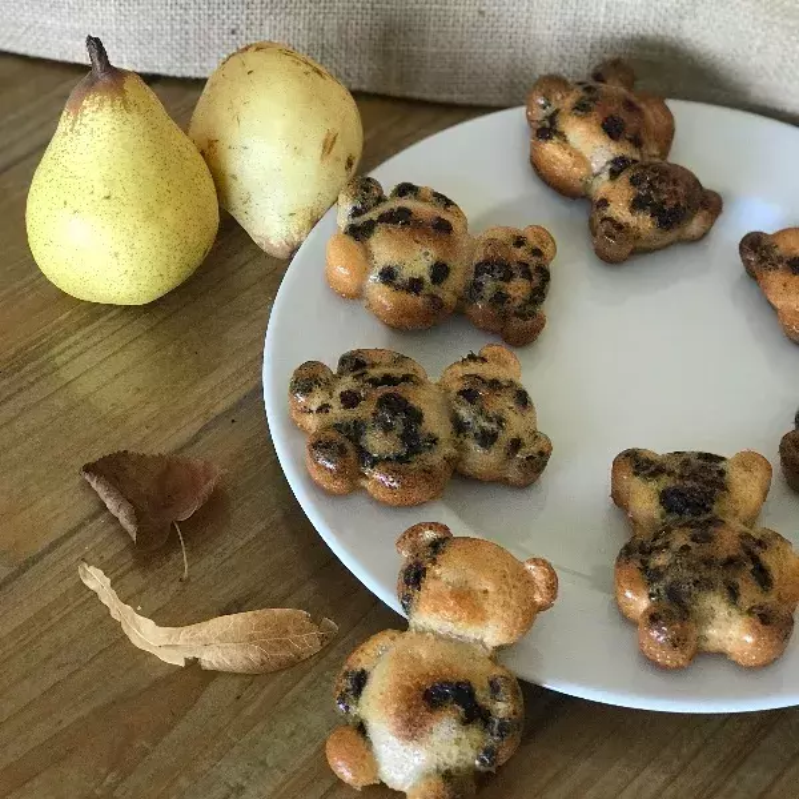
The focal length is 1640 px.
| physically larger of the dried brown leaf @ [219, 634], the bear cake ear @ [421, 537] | dried brown leaf |
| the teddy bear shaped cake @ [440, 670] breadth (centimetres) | 5 |
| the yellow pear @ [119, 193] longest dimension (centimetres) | 9 |
